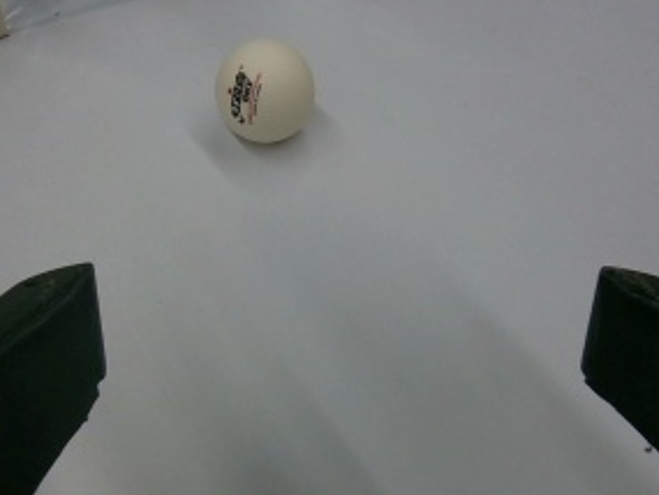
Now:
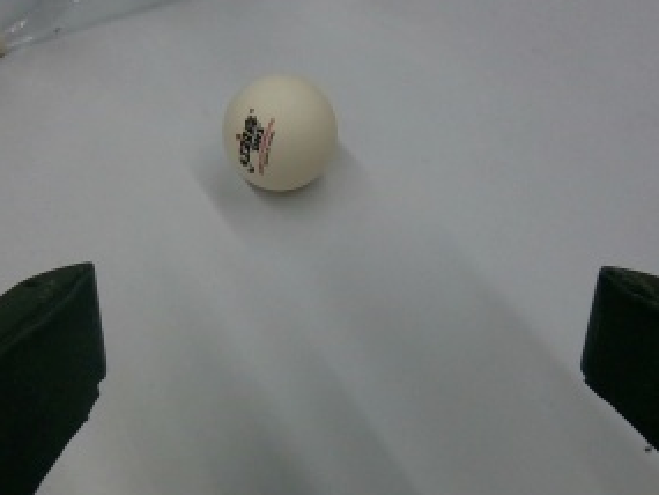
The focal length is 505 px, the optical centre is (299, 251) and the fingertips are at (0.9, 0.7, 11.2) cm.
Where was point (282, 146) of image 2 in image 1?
[268, 99]
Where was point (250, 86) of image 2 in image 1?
[239, 49]
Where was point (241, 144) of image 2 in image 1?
[232, 97]
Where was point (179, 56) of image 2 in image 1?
[170, 35]
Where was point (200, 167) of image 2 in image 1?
[192, 126]
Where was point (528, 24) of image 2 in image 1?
[484, 10]
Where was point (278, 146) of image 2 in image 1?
[265, 99]
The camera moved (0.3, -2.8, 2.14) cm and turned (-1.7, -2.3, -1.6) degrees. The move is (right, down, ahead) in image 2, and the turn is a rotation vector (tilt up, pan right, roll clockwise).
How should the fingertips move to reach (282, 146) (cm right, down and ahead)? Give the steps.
Same point in image 1: (268, 99)
Lens distortion: small
With the camera's turn undone = (268, 99) rotated by (1.7, 2.3, 1.6) degrees = (293, 82)
Shift in y = 82 − 146 = -64 px
Pixels from centre = 82 − 251 = -169 px
Depth = (focal length × move down − pixels from centre × move ahead) / shift = (505 × (-2.8) − (-169) × 2.14) / (-64) = (-1414 − (-361.66)) / (-64) = -1052.34 / (-64) = 16.4 cm
Right of the camera = (x − centre x) × depth / focal length = (282 − 299) × 16.4 / 505 = -0.6 cm
Down from the camera = (y − centre y) × depth / focal length = (146 − 251) × 16.4 / 505 = -3.4 cm
From the fingertips = (right, down, depth) − fingertips = (-0.6, -3.4, 16.4) − (0.9, 0.7, 11.2) = (-1.5, -4.1, 5.2) cm
Between the fingers? no
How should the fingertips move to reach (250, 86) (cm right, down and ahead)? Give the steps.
Same point in image 1: (239, 49)
Lens distortion: small
With the camera's turn undone = (239, 49) rotated by (1.7, 2.3, 1.6) degrees = (265, 31)
Shift in y = 31 − 86 = -55 px
Pixels from centre = 31 − 251 = -220 px
Depth = (focal length × move down − pixels from centre × move ahead) / shift = (505 × (-2.8) − (-220) × 2.14) / (-55) = (-1414 − (-470.8)) / (-55) = -943.2 / (-55) = 17.1 cm
Right of the camera = (x − centre x) × depth / focal length = (250 − 299) × 17.1 / 505 = -1.7 cm
Down from the camera = (y − centre y) × depth / focal length = (86 − 251) × 17.1 / 505 = -5.6 cm
From the fingertips = (right, down, depth) − fingertips = (-1.7, -5.6, 17.1) − (0.9, 0.7, 11.2) = (-2.6, -6.3, 5.9) cm
Between the fingers? no
